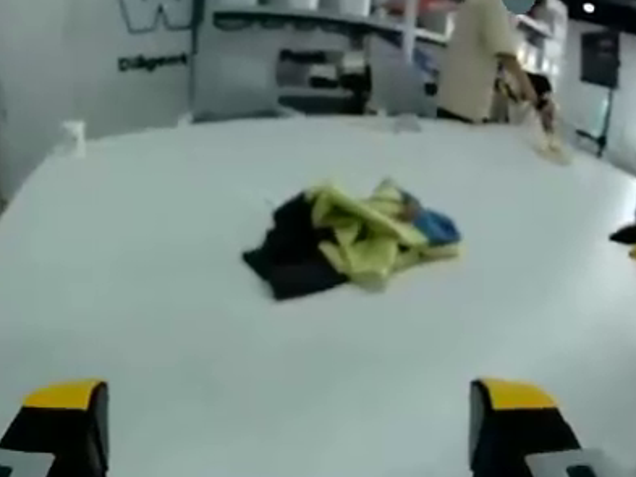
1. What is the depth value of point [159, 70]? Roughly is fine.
That's 86in.
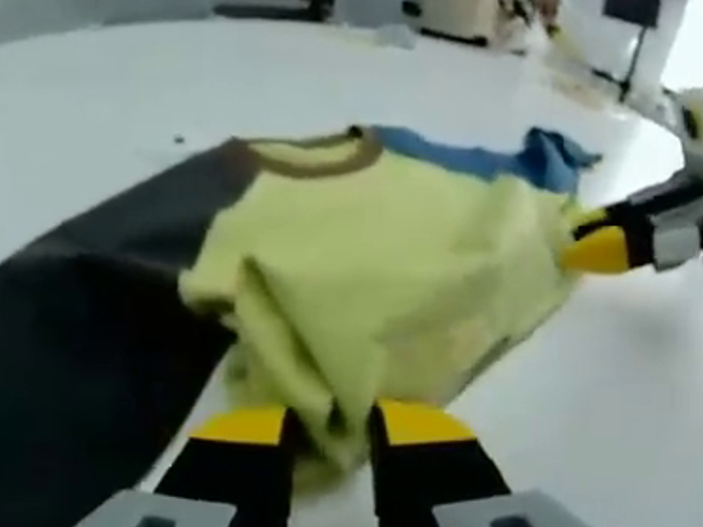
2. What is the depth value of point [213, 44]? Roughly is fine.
That's 22in.
